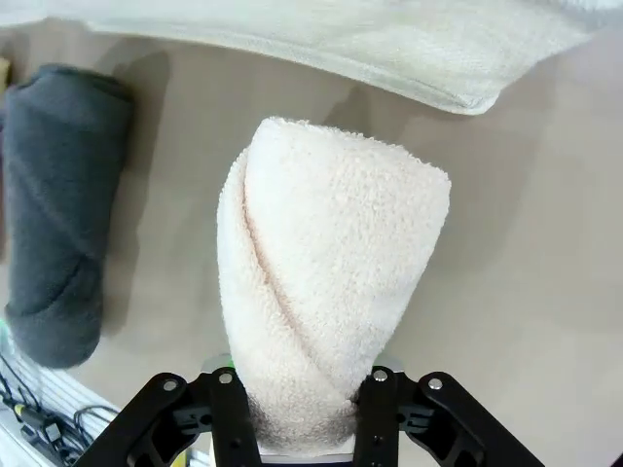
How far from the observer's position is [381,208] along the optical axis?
0.303 feet

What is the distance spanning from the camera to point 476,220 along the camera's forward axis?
18.1cm

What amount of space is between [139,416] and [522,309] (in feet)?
0.679

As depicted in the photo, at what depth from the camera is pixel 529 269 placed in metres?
0.181

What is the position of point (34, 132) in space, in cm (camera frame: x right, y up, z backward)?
(-14.6, 5.6, -13.8)

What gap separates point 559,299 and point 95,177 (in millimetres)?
287

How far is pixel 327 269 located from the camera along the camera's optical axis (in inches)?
3.71

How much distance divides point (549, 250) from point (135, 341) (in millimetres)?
297

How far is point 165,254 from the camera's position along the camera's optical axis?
0.723 feet

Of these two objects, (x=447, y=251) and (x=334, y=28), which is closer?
(x=334, y=28)

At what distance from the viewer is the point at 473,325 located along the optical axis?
0.196 metres

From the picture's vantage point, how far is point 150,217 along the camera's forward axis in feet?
0.707

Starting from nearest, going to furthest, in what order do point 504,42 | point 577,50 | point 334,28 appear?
point 504,42
point 334,28
point 577,50

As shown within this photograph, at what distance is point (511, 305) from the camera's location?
189 mm

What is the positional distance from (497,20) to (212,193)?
0.174m

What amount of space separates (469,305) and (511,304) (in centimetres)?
2.8

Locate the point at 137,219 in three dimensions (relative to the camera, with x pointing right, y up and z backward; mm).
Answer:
(-117, 14, -218)

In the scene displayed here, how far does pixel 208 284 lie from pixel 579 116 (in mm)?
251

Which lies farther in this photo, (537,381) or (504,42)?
(537,381)

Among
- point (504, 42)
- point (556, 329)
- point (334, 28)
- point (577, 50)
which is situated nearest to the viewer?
point (504, 42)

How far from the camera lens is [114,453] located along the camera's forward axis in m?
0.066

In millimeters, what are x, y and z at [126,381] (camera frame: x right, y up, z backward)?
(-163, -124, -262)

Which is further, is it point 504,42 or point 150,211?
point 150,211
